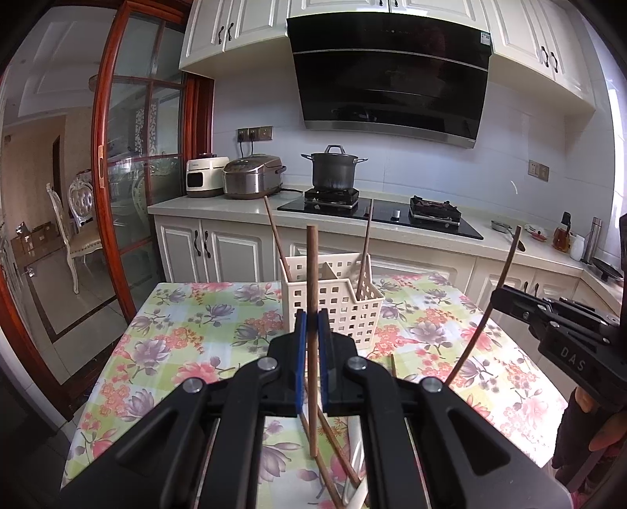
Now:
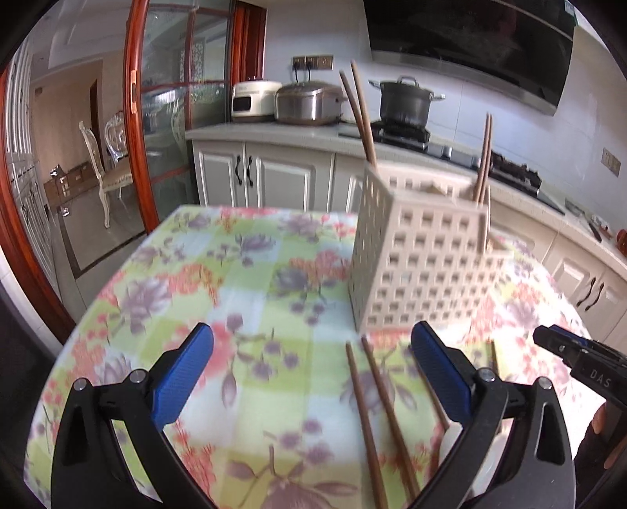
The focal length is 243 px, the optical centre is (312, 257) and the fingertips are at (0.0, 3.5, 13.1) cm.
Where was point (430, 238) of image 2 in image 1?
[315, 301]
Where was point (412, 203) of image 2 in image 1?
[299, 285]
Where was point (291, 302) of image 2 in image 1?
[248, 346]
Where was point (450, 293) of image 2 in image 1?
[344, 329]
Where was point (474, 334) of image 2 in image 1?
[377, 353]
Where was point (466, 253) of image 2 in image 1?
[344, 304]
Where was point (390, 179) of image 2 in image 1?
[296, 265]
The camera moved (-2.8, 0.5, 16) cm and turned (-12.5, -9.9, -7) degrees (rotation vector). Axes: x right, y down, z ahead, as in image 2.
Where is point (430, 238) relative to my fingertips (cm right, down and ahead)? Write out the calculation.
Same point in image 1: (315, 301)
Lens distortion: too large to triangulate
Estimated depth ≈ 16.2 cm
Right of the camera ≈ 8.6 cm
Down from the camera ≈ -1.4 cm
Offset = (right, down, depth) − fingertips = (8.6, -1.4, 16.2) − (0.0, 3.5, 13.1) = (8.6, -4.9, 3.1) cm
Between the fingers? no
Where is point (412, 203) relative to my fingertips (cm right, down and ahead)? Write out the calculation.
Same point in image 1: (299, 285)
Lens distortion: too large to triangulate
Estimated depth ≈ 14.5 cm
Right of the camera ≈ 6.5 cm
Down from the camera ≈ -3.5 cm
Offset = (right, down, depth) − fingertips = (6.5, -3.5, 14.5) − (0.0, 3.5, 13.1) = (6.5, -7.0, 1.4) cm
Between the fingers? no
